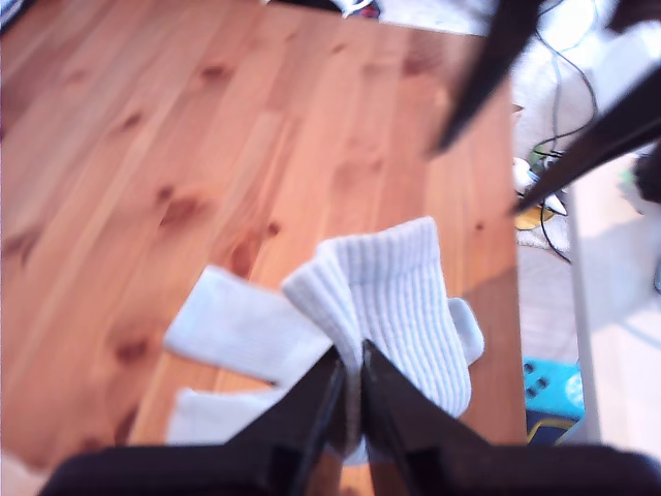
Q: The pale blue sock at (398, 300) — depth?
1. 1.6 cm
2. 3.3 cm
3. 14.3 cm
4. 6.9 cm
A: 3. 14.3 cm
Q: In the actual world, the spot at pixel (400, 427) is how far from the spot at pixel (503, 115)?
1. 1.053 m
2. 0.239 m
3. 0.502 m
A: 3. 0.502 m
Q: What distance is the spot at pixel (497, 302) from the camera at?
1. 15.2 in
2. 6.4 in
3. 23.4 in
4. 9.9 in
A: 1. 15.2 in
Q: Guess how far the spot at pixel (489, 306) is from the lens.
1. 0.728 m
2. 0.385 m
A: 2. 0.385 m
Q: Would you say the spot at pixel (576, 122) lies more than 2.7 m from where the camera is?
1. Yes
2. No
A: 2. No
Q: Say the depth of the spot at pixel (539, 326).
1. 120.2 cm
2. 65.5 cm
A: 1. 120.2 cm
